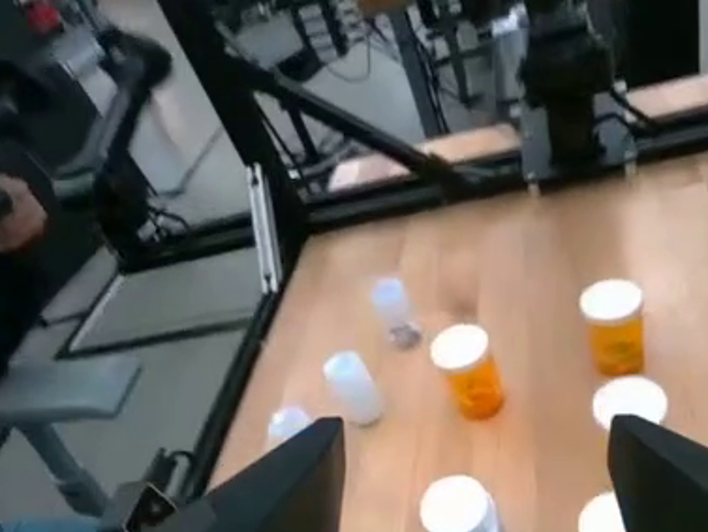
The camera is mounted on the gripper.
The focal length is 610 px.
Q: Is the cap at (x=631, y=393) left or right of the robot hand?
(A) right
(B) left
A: (A) right
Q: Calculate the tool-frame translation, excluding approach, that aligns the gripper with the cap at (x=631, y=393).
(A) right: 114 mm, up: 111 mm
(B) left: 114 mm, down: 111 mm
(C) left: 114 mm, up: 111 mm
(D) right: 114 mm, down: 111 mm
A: (D) right: 114 mm, down: 111 mm
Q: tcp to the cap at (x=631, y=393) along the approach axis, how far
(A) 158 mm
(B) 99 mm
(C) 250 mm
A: (C) 250 mm
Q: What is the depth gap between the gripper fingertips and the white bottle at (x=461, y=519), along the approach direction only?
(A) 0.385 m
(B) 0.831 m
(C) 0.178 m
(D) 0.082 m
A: (C) 0.178 m
